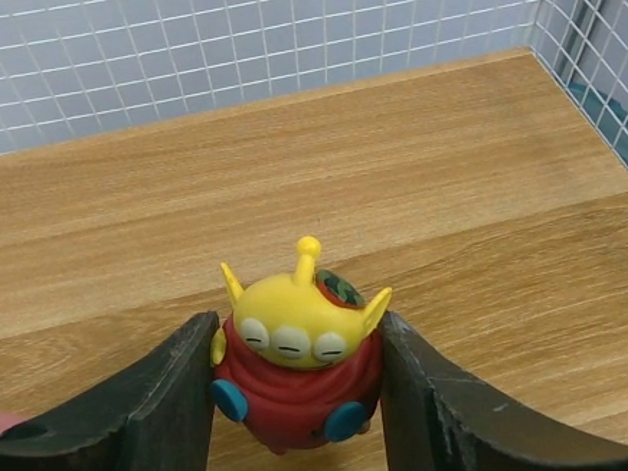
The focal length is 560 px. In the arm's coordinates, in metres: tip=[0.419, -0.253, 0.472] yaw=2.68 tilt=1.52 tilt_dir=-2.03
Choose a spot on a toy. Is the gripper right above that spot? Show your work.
Toy: pixel (295, 347)
Where the gripper would land: (296, 326)
Gap right in the picture ≈ 0.003 m
Gap up in the picture ≈ -0.021 m
Picture right, in the arm's axes = (cos(yaw), sin(yaw)) = (cos(2.68), sin(2.68)) = (-0.895, 0.445)
Picture up, in the arm's axes = (-sin(yaw), cos(yaw)) = (-0.445, -0.895)
Move = gap right × picture right + gap up × picture up = 0.003 × (-0.895, 0.445) + (-0.021) × (-0.445, -0.895) = (0.007, 0.020) m
Target = tip + move = (0.419, -0.253) + (0.007, 0.020) = (0.426, -0.233) m
Distance to move = √(0.007² + 0.020²) = 0.021 m
Lined up (within 0.02 m)? 0.021 ≥ 0.02, so no
